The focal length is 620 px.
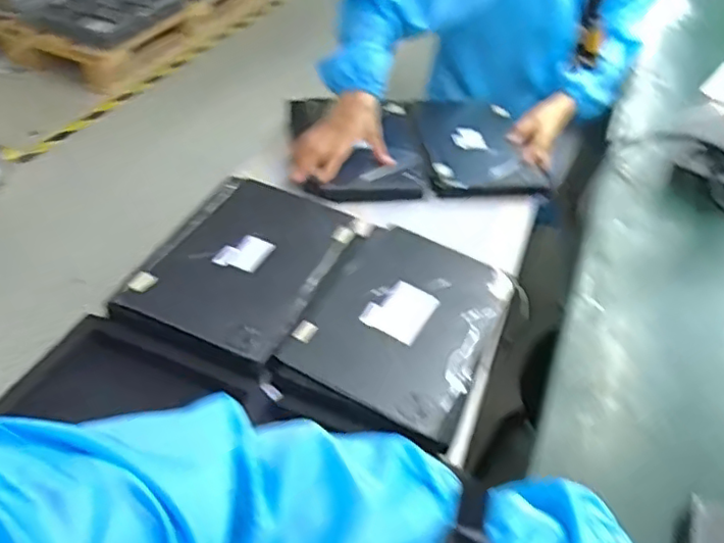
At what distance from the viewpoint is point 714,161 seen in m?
0.804

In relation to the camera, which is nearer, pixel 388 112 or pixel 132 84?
pixel 388 112

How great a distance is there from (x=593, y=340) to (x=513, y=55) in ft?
2.103

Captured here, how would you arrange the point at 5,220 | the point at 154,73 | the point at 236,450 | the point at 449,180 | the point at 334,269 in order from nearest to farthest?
the point at 236,450, the point at 334,269, the point at 449,180, the point at 5,220, the point at 154,73

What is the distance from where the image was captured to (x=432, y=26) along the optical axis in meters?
1.019

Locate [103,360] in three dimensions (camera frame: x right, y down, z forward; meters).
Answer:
(-0.270, 0.093, 0.648)

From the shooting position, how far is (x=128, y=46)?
2010 mm

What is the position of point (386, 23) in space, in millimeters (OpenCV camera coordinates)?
(37, -370, 928)

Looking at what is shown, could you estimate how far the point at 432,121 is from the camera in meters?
1.038

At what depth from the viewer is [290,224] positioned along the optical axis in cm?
75.5

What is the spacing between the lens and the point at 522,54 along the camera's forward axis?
3.477 feet

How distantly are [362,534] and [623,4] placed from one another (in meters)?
1.062

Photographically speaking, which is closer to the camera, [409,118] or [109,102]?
[409,118]

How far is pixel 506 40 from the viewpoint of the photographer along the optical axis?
3.425 feet

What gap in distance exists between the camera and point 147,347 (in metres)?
0.636

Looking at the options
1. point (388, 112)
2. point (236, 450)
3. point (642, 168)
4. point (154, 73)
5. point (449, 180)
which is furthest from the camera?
point (154, 73)

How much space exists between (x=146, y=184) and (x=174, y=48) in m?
0.855

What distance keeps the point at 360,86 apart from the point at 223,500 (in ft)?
2.286

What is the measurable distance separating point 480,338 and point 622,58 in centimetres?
71.8

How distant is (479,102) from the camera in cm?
109.3

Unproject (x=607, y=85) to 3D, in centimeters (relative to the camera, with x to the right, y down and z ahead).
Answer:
(40.3, -30.6, 101.9)

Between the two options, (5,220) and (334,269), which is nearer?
(334,269)

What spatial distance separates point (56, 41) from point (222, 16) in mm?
826
